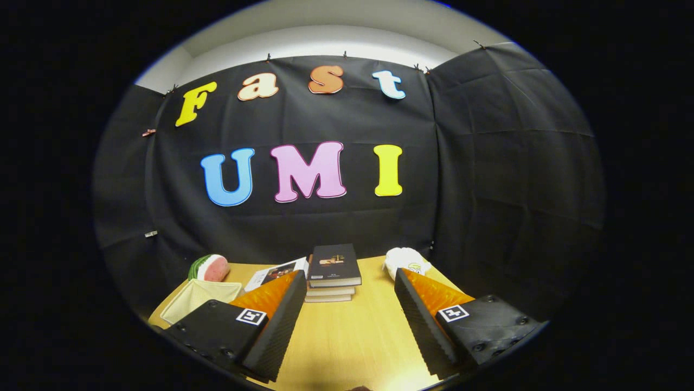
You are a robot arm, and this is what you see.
> Say whether the spot at (428, 234) sits closer to the lens than the spot at (332, 149) does. Return JSON.
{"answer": false}
> Say whether the spot at (270, 166) sits closer to the lens than the spot at (436, 263) does. Return JSON.
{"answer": true}
> More than 450 mm between the camera and the spot at (468, 221)? Return JSON.
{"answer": true}
> depth of the spot at (251, 167)
(in mm) Return JSON.
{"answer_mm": 798}
> How far into the scene is the spot at (252, 215), counting from the camera? (in mm) Return JSON.
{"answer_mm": 838}
> Using depth, how far is the spot at (332, 149) from the spot at (252, 215)? (in mm) Return JSON.
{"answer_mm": 581}
